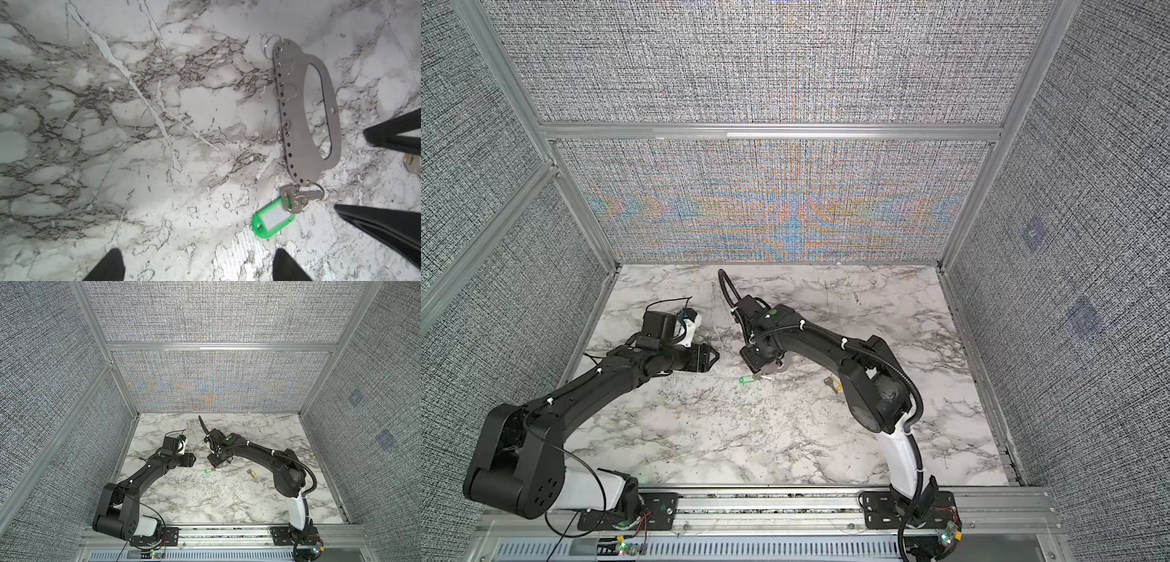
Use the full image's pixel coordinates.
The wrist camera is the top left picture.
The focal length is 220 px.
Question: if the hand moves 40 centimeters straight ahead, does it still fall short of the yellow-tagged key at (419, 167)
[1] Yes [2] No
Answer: [2] No

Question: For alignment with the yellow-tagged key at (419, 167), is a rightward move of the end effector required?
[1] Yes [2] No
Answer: [1] Yes

